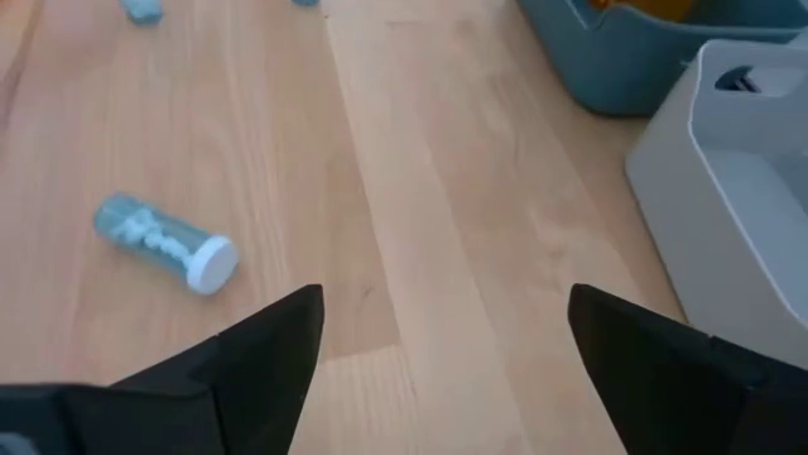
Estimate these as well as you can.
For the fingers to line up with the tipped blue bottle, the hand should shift 11.9 cm left.
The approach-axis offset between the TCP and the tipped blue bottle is 7.4 cm.
